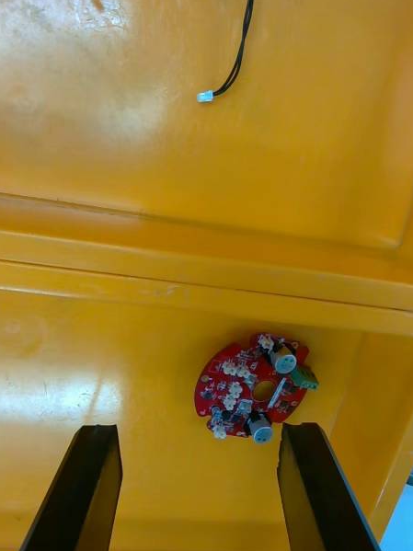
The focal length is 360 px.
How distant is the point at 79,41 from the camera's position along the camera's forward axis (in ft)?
0.641

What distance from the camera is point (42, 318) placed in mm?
248

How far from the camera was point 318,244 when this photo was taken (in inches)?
9.63

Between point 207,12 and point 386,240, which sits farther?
point 386,240

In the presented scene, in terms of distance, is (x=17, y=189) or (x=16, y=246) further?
(x=17, y=189)

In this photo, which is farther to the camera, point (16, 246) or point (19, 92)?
point (19, 92)

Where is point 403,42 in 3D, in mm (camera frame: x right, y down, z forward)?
(118, -139, 211)

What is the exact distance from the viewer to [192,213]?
0.234m

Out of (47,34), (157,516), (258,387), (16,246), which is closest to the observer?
(16,246)

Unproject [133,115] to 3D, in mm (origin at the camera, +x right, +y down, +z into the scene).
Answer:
(-43, -95, 211)

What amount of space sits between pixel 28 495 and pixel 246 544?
202 mm

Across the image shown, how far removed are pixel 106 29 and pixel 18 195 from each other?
10.9cm

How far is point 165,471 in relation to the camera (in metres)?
0.303

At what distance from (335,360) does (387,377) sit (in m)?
0.043

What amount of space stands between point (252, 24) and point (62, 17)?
0.347 feet

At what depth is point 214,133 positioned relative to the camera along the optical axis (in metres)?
0.219

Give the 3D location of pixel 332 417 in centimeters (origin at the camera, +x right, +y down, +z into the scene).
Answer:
(10.4, 11.7, 30.1)

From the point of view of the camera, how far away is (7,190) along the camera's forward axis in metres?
0.219

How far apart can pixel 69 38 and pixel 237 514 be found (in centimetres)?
38.6

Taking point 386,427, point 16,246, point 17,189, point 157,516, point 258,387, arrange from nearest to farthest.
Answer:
point 16,246, point 17,189, point 386,427, point 258,387, point 157,516

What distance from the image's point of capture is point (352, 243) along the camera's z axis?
251mm

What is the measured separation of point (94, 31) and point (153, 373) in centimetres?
22.3

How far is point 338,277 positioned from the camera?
188 millimetres
